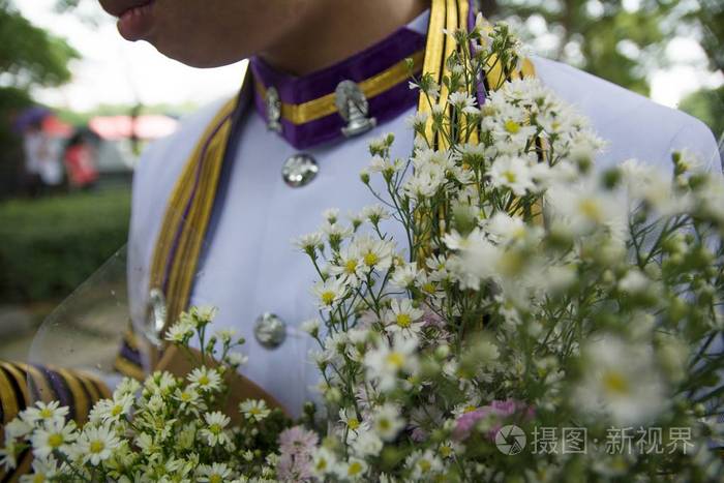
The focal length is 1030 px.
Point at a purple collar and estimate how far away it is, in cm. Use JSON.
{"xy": [323, 85], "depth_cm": 75.9}
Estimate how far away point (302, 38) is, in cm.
75.7
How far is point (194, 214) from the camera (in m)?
0.820
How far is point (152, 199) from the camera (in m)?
0.904
